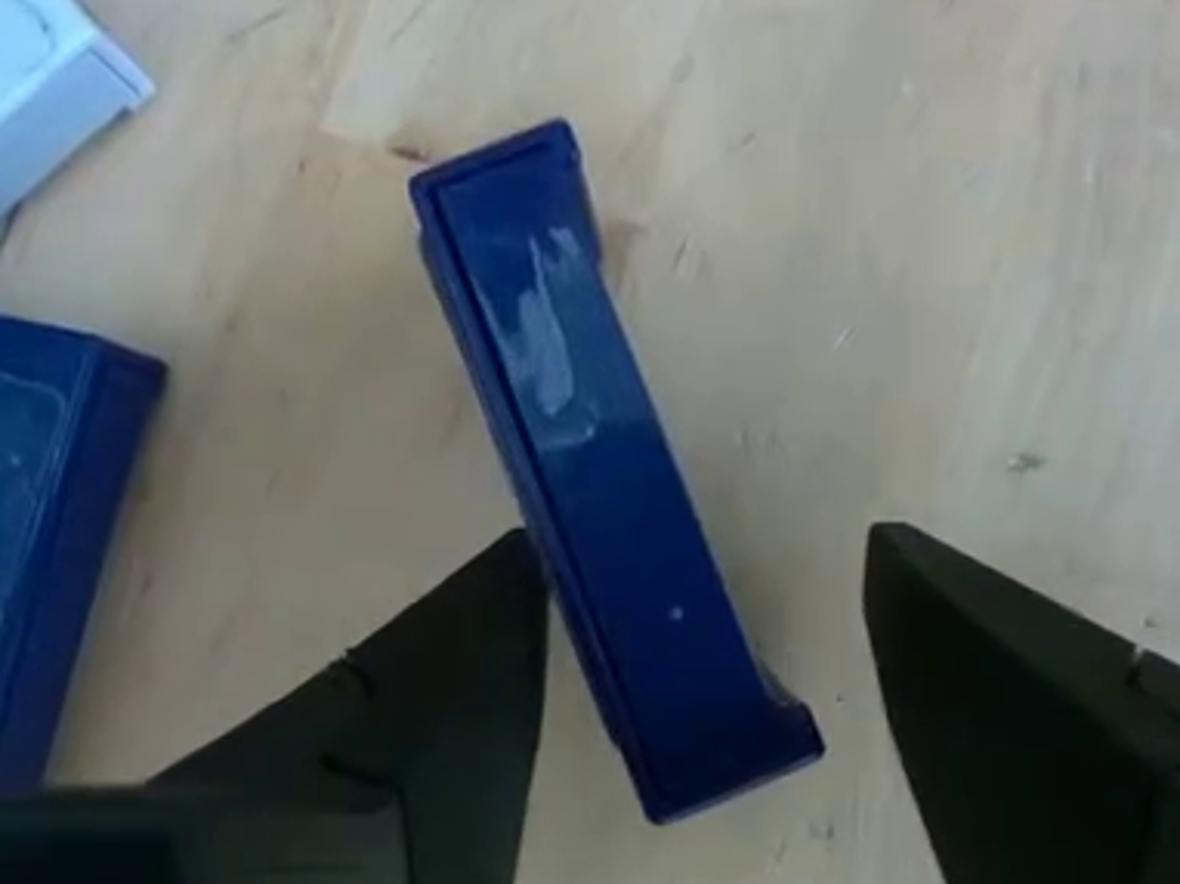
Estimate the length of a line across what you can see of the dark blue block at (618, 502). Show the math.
Real size ~ 6.9 cm
Edges: (475, 151), (736, 789)
Apparent size = sqrt((736 - 475)**2 + (789 - 151)**2) = 689 px
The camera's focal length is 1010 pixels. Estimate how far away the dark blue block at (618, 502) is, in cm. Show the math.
Depth = focal length * real size / apparent size = 1010 * 6.9 / 689 = 10.1 cm
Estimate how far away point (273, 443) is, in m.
0.126
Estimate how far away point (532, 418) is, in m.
0.100
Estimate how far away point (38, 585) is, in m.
0.110
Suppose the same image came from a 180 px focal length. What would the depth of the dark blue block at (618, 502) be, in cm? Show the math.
Depth = focal length * real size / apparent size = 180 * 6.9 / 689 = 1.8 cm
